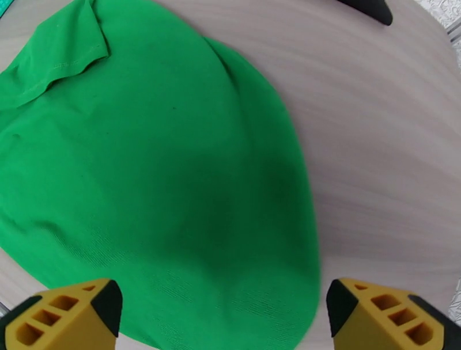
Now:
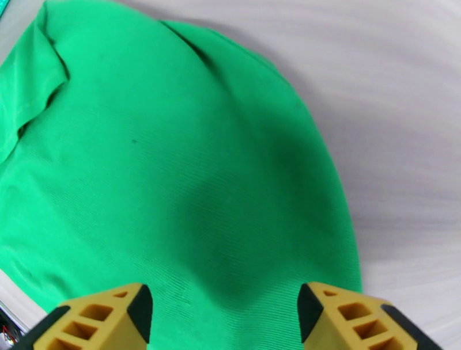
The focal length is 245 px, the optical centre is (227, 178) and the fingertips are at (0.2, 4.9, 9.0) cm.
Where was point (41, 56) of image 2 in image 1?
[87, 29]
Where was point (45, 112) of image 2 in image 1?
[78, 76]
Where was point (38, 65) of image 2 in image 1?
[83, 35]
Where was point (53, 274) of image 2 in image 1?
[46, 220]
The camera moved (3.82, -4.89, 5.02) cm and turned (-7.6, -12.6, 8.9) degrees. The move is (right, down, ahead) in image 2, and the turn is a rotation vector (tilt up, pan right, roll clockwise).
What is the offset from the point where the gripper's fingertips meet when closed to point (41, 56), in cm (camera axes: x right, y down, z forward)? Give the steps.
In image 1: (87, 29)
Lens distortion: too large to triangulate
Estimated depth ≈ 14.0 cm
Right of the camera ≈ -16.6 cm
Down from the camera ≈ -10.8 cm
Offset = (right, down, depth) - fingertips = (-16.6, -10.8, 14.0) - (0.2, 4.9, 9.0) = (-16.8, -15.7, 5.0) cm
Between the fingers? no
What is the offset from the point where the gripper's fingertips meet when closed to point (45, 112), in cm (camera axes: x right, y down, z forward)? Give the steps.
In image 1: (78, 76)
Lens distortion: too large to triangulate
Estimated depth ≈ 15.0 cm
Right of the camera ≈ -15.2 cm
Down from the camera ≈ -5.4 cm
Offset = (right, down, depth) - fingertips = (-15.2, -5.4, 15.0) - (0.2, 4.9, 9.0) = (-15.4, -10.3, 6.0) cm
Between the fingers? no
